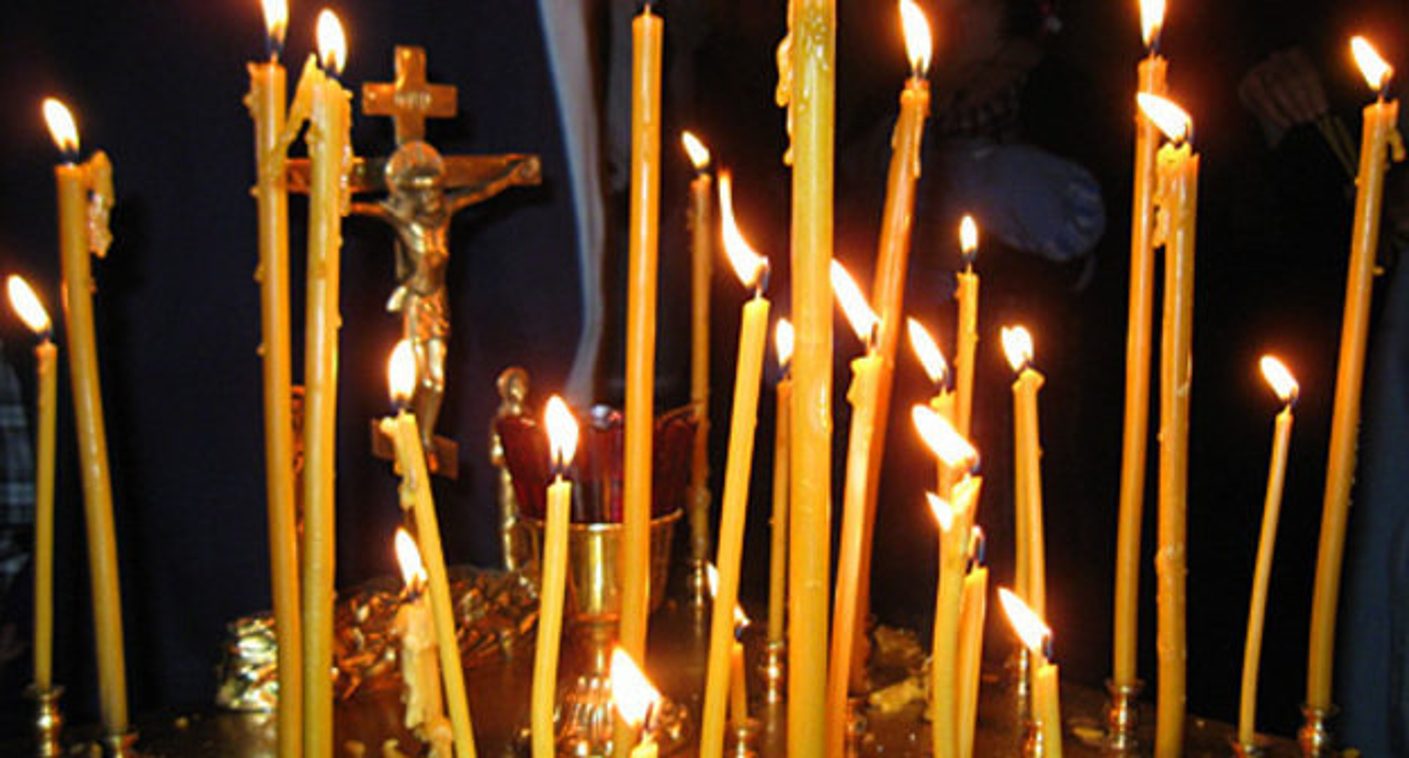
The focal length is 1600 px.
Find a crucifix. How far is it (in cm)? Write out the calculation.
Position in the image: (421, 224)
Edge pixels: (416, 48), (439, 472)
Apparent size = sqrt((439 - 416)^2 + (472 - 48)^2) = 425 px
Actual size ≈ 15.9 cm
Depth = focal length * actual size / apparent size = 1600 * 15.9 / 425 = 59.9 cm
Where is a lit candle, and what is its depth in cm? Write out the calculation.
Position in the image: (1351, 362)
Edge pixels: (1319, 709), (1374, 50)
Apparent size = sqrt((1374 - 1319)^2 + (709 - 50)^2) = 661 px
Actual size ≈ 20.0 cm
Depth = focal length * actual size / apparent size = 1600 * 20.0 / 661 = 48.4 cm
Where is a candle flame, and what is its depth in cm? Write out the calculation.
Position in the image: (737, 242)
Edge pixels: (721, 172), (753, 285)
Apparent size = sqrt((753 - 721)^2 + (285 - 172)^2) = 117 px
Actual size ≈ 3.0 cm
Depth = focal length * actual size / apparent size = 1600 * 3.0 / 117 = 41.0 cm
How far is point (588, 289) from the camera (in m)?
0.685
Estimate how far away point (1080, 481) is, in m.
0.686
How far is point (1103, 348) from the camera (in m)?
0.672
